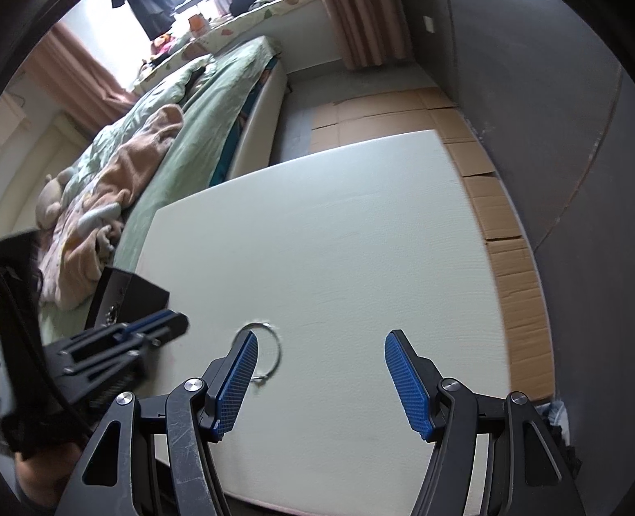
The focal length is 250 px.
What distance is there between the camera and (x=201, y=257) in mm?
272

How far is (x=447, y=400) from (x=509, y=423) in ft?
0.08

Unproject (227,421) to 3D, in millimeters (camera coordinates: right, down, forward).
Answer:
(-31, 54, 68)

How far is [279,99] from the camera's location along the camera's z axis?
1079mm

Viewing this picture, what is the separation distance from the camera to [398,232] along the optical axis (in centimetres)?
19.9

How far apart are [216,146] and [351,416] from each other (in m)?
0.65

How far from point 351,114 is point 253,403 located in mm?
1194

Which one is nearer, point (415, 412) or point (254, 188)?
point (415, 412)

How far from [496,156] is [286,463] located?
0.94 m

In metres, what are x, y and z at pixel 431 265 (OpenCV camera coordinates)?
(0.086, 0.005, 0.177)

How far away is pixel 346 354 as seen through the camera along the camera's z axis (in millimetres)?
171

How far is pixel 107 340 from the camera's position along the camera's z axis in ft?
0.47

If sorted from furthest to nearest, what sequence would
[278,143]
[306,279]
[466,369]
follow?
[278,143] → [306,279] → [466,369]

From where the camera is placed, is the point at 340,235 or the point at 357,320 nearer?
the point at 357,320

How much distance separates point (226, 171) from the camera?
0.64 meters

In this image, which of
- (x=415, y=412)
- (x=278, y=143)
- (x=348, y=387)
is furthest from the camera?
(x=278, y=143)

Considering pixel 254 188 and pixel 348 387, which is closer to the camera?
pixel 348 387

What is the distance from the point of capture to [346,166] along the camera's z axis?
0.26 m

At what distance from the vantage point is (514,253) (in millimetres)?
535

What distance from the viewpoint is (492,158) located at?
669mm

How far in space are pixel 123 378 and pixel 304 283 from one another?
0.509 feet

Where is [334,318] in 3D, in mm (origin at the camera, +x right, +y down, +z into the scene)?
(13, 46, 187)

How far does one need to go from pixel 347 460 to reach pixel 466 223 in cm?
20.2
